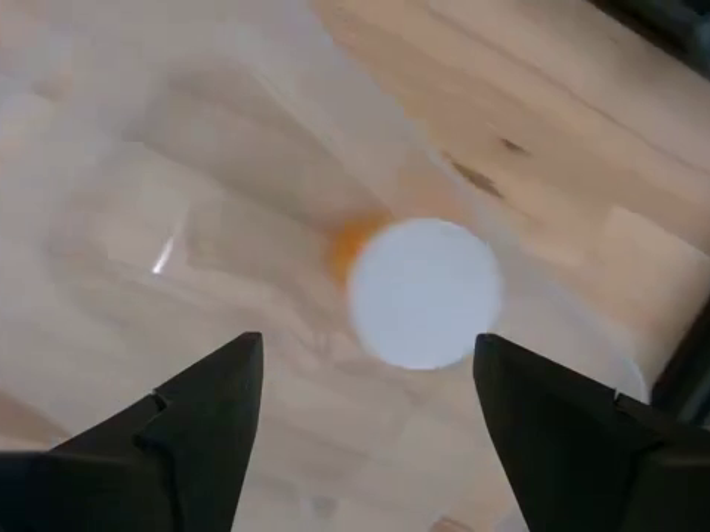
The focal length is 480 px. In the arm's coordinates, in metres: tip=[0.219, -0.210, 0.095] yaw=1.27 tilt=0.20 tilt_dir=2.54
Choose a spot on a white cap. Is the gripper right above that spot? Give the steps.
White cap: at (426, 285)
Spot straight below the gripper: (360, 315)
Gap right in the picture ≈ 0.019 m
Gap up in the picture ≈ 0.009 m
Picture right, in the arm's axes = (cos(yaw), sin(yaw)) = (cos(1.27), sin(1.27)) = (0.296, 0.955)
Picture up, in the arm's axes = (-sin(yaw), cos(yaw)) = (-0.955, 0.296)
Move = gap right * picture right + gap up * picture up = 0.019 * (0.296, 0.955) + 0.009 * (-0.955, 0.296) = (-0.003, 0.021) m
Target = tip + move = (0.219, -0.210) + (-0.003, 0.021) = (0.216, -0.189) m
Distance to move = sqrt((-0.003)^2 + 0.021^2) = 0.021 m
Lined up (within 0.02 m)? 0.021 >= 0.02, so no
